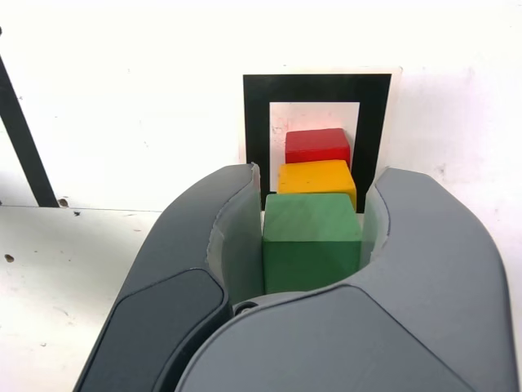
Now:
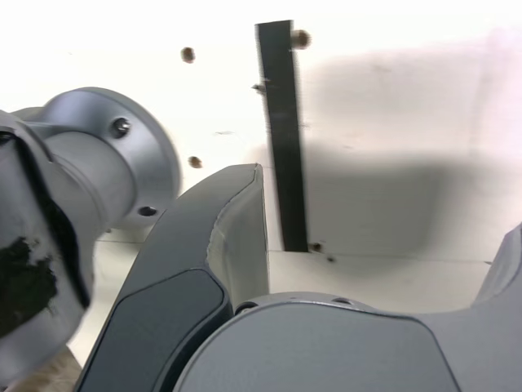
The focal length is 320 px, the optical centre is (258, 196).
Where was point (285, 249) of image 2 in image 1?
[39, 205]
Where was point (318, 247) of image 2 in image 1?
[64, 202]
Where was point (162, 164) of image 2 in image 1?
out of view
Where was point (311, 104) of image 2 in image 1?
[19, 81]
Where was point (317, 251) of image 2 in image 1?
[65, 206]
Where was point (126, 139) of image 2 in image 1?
out of view
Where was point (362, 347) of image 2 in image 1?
on the gripper
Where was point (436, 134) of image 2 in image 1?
[113, 108]
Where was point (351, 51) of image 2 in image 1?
[33, 40]
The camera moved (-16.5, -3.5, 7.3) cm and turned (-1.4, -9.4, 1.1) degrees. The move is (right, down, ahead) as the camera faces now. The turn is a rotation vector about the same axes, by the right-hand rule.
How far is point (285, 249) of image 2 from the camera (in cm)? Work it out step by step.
In image 1: (39, 205)
Lens distortion: small
Without the rotation = (39, 205) rotated by (1.4, 9.4, -1.1) degrees = (109, 200)
Parallax in x = 109 - 285 = -176 px
Pixels from centre = 109 - 258 = -149 px
Depth = (focal length * move right - pixels from centre * move ahead) / parallax = (320 * (-16.5) - (-149) * 7.3) / (-176) = (-5280 - (-1087.7)) / (-176) = -4192.3 / (-176) = 23.8 cm
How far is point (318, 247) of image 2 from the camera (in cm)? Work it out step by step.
In image 1: (64, 202)
Lens distortion: small
Without the rotation = (64, 202) rotated by (1.4, 9.4, -1.1) degrees = (130, 197)
Parallax in x = 130 - 318 = -188 px
Pixels from centre = 130 - 258 = -128 px
Depth = (focal length * move right - pixels from centre * move ahead) / parallax = (320 * (-16.5) - (-128) * 7.3) / (-188) = (-5280 - (-934.4)) / (-188) = -4345.6 / (-188) = 23.1 cm
